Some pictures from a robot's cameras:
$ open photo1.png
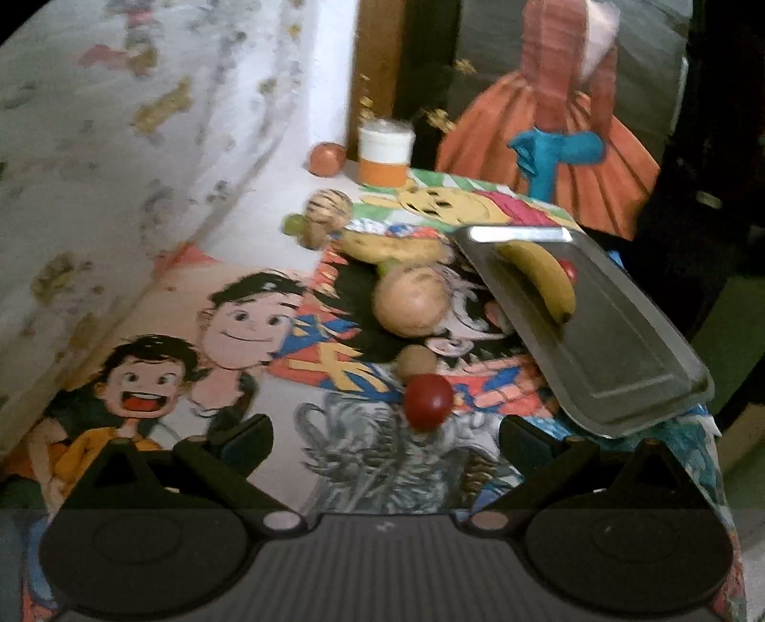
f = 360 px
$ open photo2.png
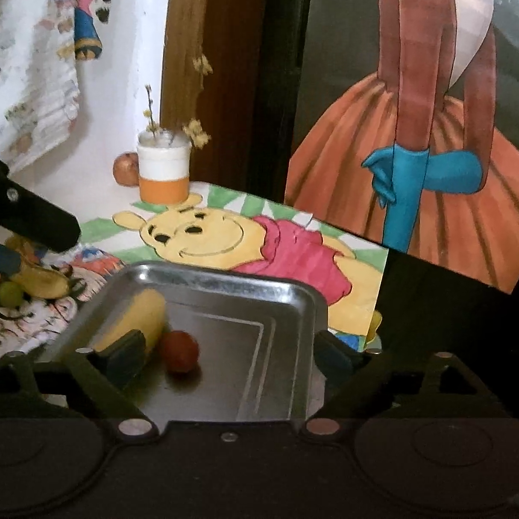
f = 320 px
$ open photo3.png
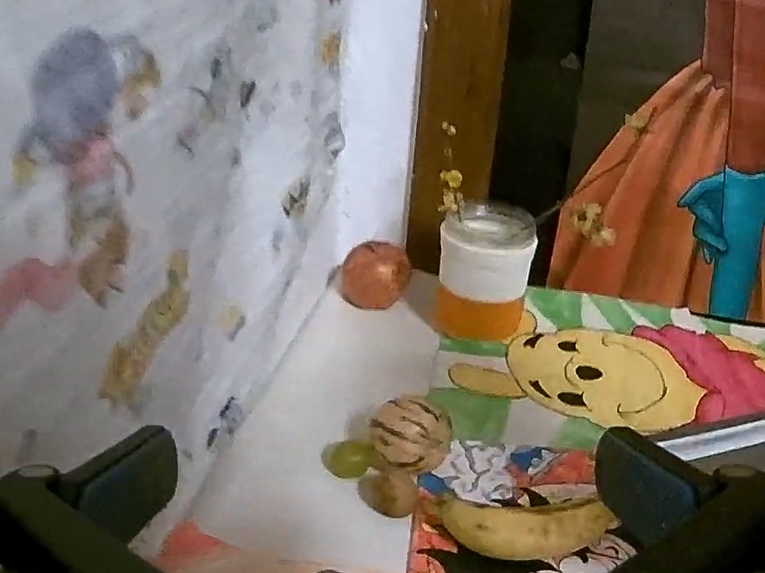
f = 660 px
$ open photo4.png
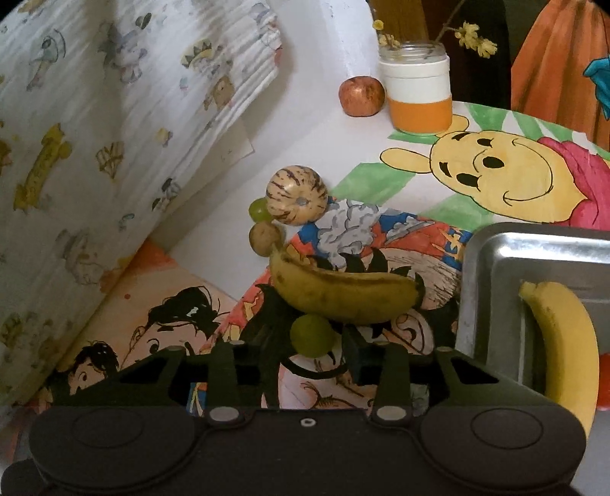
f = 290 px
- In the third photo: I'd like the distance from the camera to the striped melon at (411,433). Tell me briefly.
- 377 mm.
